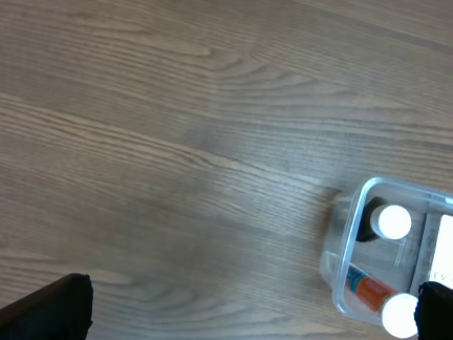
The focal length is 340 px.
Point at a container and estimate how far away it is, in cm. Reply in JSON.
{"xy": [394, 260], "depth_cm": 41.0}
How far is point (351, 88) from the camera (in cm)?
42.1
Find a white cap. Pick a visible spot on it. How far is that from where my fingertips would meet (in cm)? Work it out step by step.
Where the fingertips would meet: pixel (249, 294), depth ≈ 9.5 cm
White cap: pixel (396, 314), depth ≈ 26.4 cm
Ahead = object depth − fingertip depth = 26.4 − 9.5 = 16.9 cm
Right of the fingertips ≈ 11.3 cm
Down from the fingertips ≈ 7.6 cm
Distance = √(ahead² + right² + down²) = √(16.9² + 11.3² + 7.6²) = 21.7 cm
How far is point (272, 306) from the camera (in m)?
0.396
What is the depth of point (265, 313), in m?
0.395
